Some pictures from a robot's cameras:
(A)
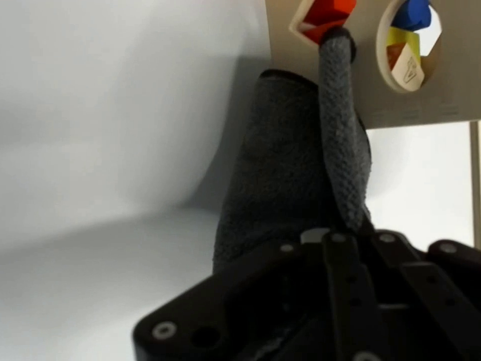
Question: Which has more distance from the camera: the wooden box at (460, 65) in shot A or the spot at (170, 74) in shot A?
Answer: the spot at (170, 74) in shot A

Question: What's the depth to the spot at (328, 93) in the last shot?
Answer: about 16.2 cm

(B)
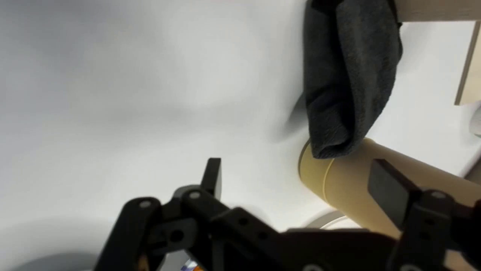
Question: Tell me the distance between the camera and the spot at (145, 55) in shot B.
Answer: about 22.6 cm

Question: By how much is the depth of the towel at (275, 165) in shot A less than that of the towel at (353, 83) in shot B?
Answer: 9.9 cm

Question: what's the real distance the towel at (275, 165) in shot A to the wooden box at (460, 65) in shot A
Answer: about 9.6 cm

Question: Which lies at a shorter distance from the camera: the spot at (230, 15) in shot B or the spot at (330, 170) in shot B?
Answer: the spot at (230, 15) in shot B

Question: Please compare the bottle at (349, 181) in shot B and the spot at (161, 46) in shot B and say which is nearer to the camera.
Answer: the spot at (161, 46) in shot B

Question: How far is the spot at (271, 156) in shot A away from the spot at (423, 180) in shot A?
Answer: about 28.4 cm

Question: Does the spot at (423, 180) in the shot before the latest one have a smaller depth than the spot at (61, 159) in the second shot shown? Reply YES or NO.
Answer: NO

